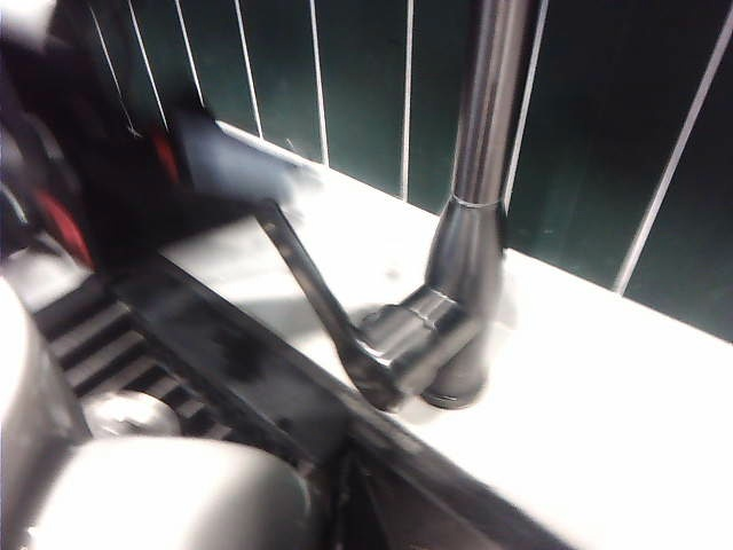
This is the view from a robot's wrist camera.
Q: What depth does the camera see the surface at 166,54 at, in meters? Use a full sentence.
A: Relative to the camera, the surface at 166,54 sits at a depth of 0.470 m.
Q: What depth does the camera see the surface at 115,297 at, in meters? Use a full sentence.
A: Relative to the camera, the surface at 115,297 sits at a depth of 0.390 m.
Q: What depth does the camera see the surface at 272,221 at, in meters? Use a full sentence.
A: Relative to the camera, the surface at 272,221 sits at a depth of 0.225 m.
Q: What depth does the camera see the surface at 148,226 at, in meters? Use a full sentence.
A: Relative to the camera, the surface at 148,226 sits at a depth of 0.217 m.
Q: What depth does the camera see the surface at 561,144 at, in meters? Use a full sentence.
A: Relative to the camera, the surface at 561,144 sits at a depth of 0.282 m.
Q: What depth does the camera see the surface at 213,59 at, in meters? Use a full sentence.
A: Relative to the camera, the surface at 213,59 sits at a depth of 0.431 m.
